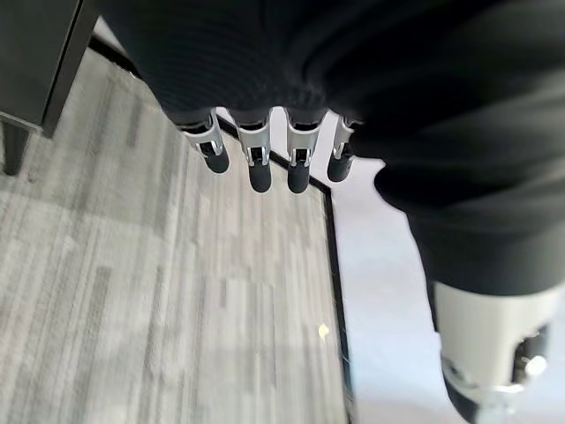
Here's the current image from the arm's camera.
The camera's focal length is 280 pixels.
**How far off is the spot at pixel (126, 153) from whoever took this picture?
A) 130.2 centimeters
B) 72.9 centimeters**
B)

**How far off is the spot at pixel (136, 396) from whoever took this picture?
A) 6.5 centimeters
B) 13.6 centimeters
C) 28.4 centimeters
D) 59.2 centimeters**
D)

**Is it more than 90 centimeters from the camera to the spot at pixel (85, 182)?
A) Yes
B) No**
B)

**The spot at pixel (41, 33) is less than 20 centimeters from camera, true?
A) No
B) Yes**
A)

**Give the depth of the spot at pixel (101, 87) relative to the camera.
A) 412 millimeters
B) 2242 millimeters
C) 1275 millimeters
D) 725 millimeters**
D)

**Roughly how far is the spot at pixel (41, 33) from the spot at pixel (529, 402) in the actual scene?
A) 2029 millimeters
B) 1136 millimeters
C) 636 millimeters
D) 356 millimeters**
B)

